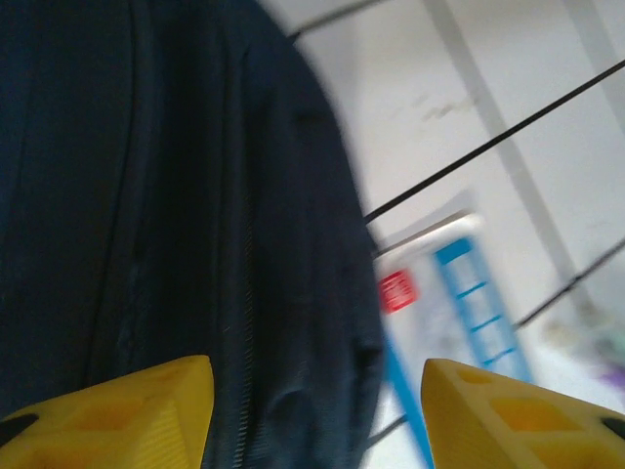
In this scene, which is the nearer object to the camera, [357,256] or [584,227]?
[357,256]

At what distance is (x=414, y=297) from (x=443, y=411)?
0.126 metres

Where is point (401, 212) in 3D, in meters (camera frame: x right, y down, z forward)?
(0.049, -0.013, 0.206)

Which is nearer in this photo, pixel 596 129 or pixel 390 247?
pixel 390 247

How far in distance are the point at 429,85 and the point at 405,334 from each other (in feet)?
0.449

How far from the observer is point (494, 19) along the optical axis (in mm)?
228

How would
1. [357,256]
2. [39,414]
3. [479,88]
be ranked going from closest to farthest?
[39,414] → [357,256] → [479,88]

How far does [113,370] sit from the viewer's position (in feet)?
0.462

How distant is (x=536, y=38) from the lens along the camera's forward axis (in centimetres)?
23.5

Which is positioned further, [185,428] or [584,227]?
[584,227]

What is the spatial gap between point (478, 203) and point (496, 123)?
0.163 feet

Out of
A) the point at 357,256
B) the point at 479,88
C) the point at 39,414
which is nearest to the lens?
the point at 39,414

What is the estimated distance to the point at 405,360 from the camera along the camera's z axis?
0.662 feet

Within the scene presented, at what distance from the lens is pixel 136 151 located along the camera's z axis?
15.6 cm

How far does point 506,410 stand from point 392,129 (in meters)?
0.163

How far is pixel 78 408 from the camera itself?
6.6cm

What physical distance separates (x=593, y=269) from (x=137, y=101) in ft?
0.895

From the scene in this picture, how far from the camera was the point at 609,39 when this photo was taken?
25.1 centimetres

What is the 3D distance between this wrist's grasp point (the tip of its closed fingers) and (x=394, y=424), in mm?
131

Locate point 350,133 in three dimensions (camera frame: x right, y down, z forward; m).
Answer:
(0.020, -0.054, 0.200)

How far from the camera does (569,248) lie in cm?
23.5

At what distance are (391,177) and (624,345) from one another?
0.598ft

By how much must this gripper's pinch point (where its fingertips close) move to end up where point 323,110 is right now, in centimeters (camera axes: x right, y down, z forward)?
(0.5, -9.4, 9.0)

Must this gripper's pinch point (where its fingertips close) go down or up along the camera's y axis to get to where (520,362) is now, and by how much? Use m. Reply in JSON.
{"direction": "down", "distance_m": 0.038}

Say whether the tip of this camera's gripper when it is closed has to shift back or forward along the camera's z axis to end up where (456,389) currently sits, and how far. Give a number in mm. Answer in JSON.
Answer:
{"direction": "back", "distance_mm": 19}

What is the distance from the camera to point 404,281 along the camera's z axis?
0.203 m

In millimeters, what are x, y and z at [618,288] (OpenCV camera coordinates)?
(197, 33, 244)
